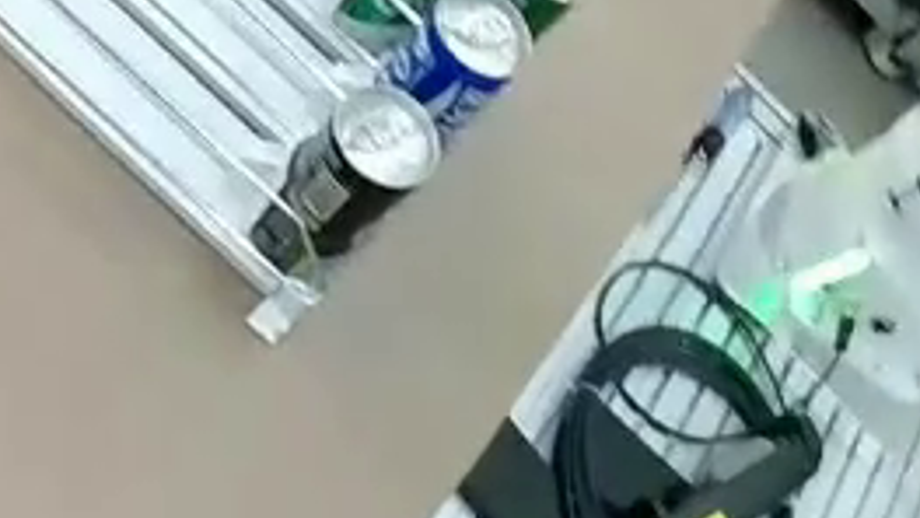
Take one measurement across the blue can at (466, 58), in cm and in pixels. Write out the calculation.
Actual span: about 4.9 cm
Edges: (426, 15), (498, 92)
Span in pixels = sqrt((498 - 426)^2 + (92 - 15)^2) = 105 px
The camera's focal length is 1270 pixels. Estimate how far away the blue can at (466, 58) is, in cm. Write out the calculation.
Depth = focal length * actual span / span in pixels = 1270 * 4.9 / 105 = 59.3 cm
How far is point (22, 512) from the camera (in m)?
0.56
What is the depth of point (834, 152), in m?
1.06
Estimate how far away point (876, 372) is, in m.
0.98
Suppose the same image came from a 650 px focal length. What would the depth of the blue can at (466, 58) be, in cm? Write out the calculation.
Depth = focal length * actual span / span in pixels = 650 * 4.9 / 105 = 30.3 cm
